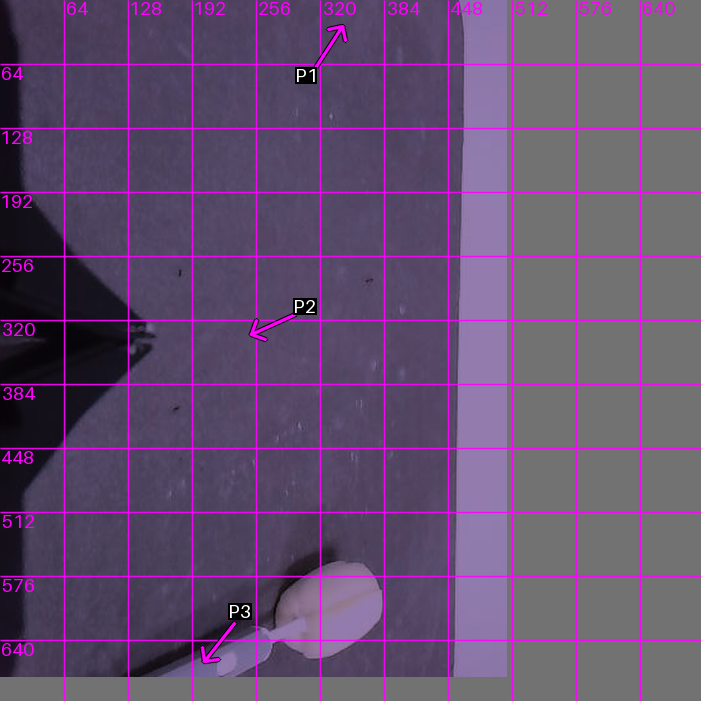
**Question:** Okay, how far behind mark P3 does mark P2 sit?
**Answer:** 0.050 meters

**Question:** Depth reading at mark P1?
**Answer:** 0.440 meters

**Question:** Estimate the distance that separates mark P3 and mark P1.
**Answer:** 0.441 meters

